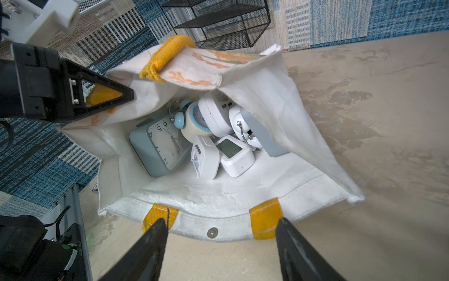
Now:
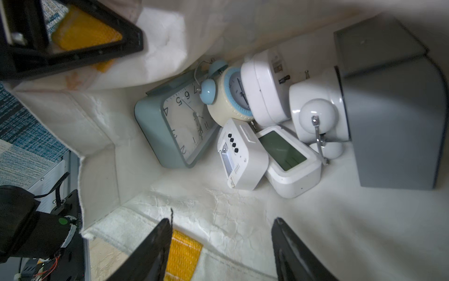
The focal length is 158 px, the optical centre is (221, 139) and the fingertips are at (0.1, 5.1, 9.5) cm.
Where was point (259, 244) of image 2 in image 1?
[216, 205]
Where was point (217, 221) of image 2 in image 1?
[189, 198]
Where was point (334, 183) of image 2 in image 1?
[261, 161]
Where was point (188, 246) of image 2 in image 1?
[169, 211]
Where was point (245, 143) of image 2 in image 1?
[203, 146]
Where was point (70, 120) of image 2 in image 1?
[91, 142]
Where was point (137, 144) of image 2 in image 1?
[132, 158]
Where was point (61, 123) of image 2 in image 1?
[86, 145]
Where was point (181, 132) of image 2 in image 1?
[162, 149]
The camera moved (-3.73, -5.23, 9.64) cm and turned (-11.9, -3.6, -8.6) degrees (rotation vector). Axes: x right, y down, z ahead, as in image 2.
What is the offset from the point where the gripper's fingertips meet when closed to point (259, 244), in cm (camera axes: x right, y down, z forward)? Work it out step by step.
Match in image 1: (216, 205)
Lens distortion: small
Corrected for the turn = (216, 205) rotated by (11.9, 3.6, 8.6) degrees = (219, 168)
Shift in y = 168 - 244 = -76 px
Pixels from centre = 168 - 139 = 29 px
Depth = (focal length · move down - pixels from centre · move ahead) / shift = (158 · (-5.23) - 29 · 9.64) / (-76) = (-826.34 - 279.56) / (-76) = -1105.9 / (-76) = 14.6 cm
Right of the camera ≈ 3.5 cm
Down from the camera ≈ 9.1 cm
Offset = (right, down, depth) - fingertips = (3.5, 9.1, 14.6) - (0.1, 5.1, 9.5) = (3.4, 4.0, 5.1) cm
Would closing now pinch that exact spot? no
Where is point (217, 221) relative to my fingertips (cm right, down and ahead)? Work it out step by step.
Match in image 1: (189, 198)
Lens distortion: small
Corrected for the turn = (189, 198) rotated by (11.9, 3.6, 8.6) degrees = (195, 158)
Shift in y = 158 - 221 = -63 px
Pixels from centre = 158 - 139 = 19 px
Depth = (focal length · move down - pixels from centre · move ahead) / shift = (158 · (-5.23) - 19 · 9.64) / (-63) = (-826.34 - 183.16) / (-63) = -1009.5 / (-63) = 16.0 cm
Right of the camera ≈ -0.4 cm
Down from the camera ≈ 7.8 cm
Offset = (right, down, depth) - fingertips = (-0.4, 7.8, 16.0) - (0.1, 5.1, 9.5) = (-0.5, 2.7, 6.5) cm
Would closing now pinch that exact spot? no
